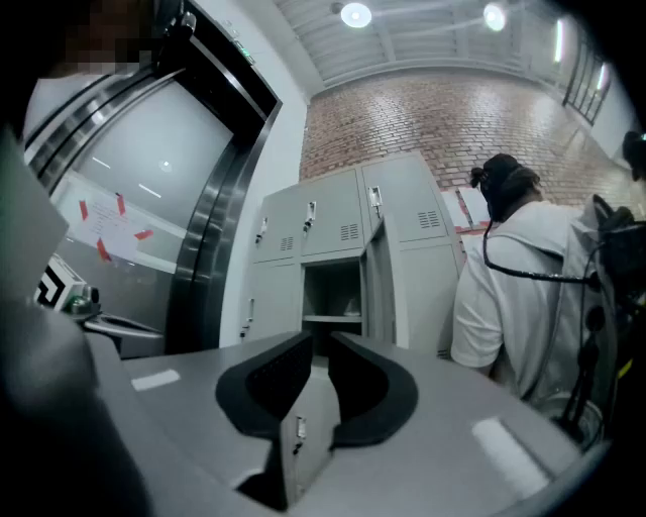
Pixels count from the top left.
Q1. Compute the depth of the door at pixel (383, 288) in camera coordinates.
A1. 339 mm

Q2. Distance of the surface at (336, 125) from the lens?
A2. 1594 mm

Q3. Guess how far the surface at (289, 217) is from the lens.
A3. 729 mm

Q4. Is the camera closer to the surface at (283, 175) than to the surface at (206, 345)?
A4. nope

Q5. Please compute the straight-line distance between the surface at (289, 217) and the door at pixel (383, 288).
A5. 565 mm

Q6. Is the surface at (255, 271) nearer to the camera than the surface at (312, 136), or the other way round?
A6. the surface at (255, 271)

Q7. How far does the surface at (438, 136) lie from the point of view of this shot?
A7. 1010 mm

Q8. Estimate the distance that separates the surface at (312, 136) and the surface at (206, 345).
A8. 2294 mm

